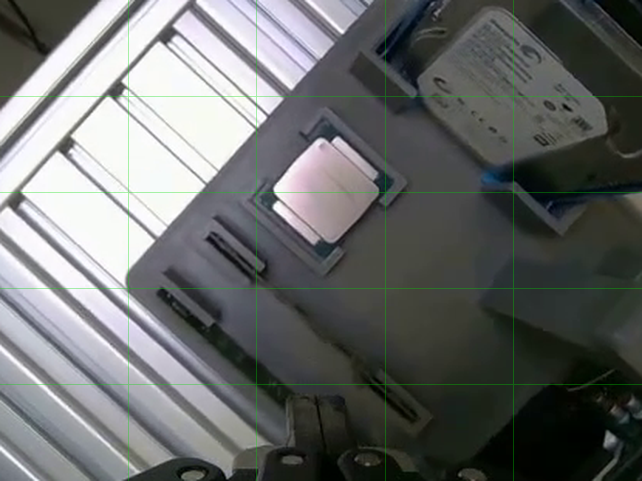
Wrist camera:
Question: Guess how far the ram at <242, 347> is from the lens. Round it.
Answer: 0.31 meters

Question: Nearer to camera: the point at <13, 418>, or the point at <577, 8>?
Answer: the point at <577, 8>

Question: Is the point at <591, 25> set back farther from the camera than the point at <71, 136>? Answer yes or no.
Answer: no

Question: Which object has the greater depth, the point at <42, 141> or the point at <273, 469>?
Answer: the point at <42, 141>

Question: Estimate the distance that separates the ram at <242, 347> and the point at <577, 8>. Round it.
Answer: 0.21 meters

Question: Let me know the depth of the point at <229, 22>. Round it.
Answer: 0.32 meters

